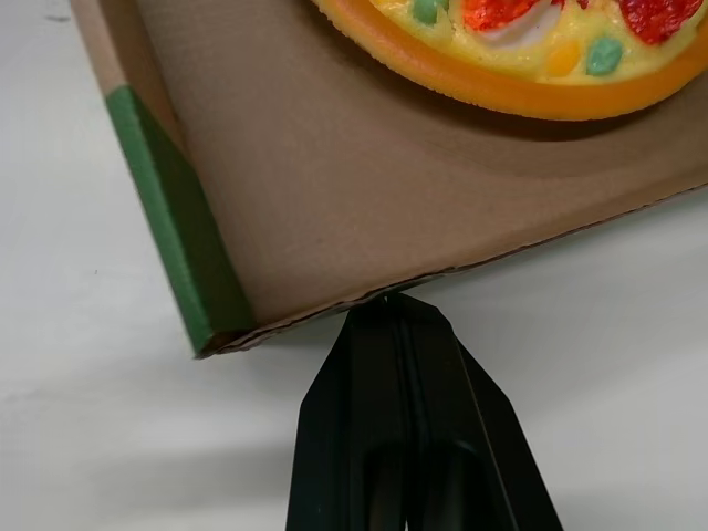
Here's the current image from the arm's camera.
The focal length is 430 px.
1. Give me the range from the camera to the spot at (x=487, y=226).
5.0 inches.
2. Compute the depth of the spot at (x=20, y=134) in camera coordinates.
4.4 inches.
3. Camera distance of the spot at (x=386, y=262)?
4.7 inches.
4. between the spot at (x=497, y=388) and the spot at (x=80, y=361) which is further from camera
The spot at (x=80, y=361).
